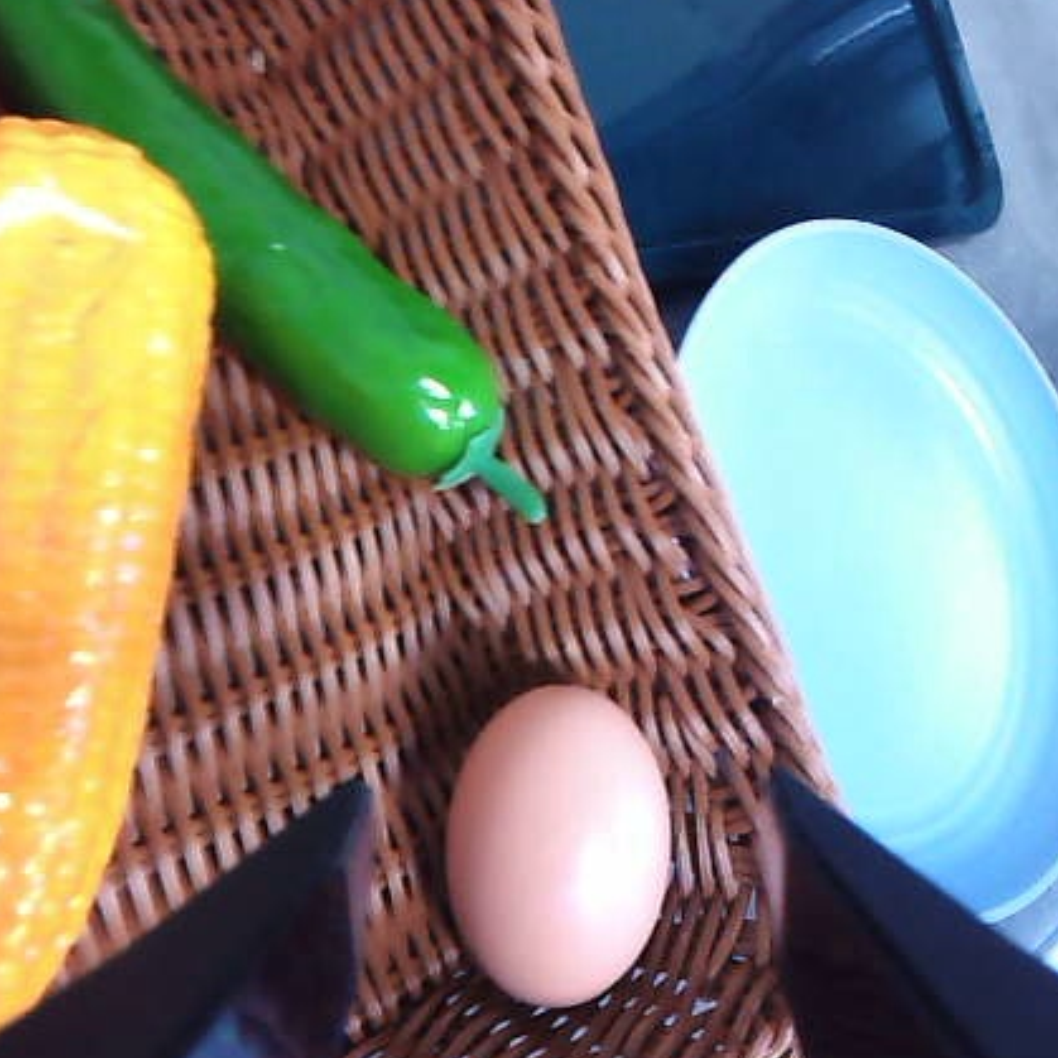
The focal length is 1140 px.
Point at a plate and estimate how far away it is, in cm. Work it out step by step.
Pixel: (890, 435)
Endpoints: (809, 222), (1057, 874)
Apparent size = sqrt((1057 - 809)**2 + (874 - 222)**2) = 698 px
Actual size ~ 20.7 cm
Distance = focal length * actual size / apparent size = 1140 * 20.7 / 698 = 33.8 cm
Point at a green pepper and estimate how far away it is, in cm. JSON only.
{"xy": [374, 359], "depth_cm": 21.5}
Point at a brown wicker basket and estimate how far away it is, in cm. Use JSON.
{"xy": [362, 612], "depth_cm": 24.1}
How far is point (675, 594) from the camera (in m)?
0.235
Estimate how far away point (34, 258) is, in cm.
16.9
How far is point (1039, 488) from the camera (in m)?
0.396
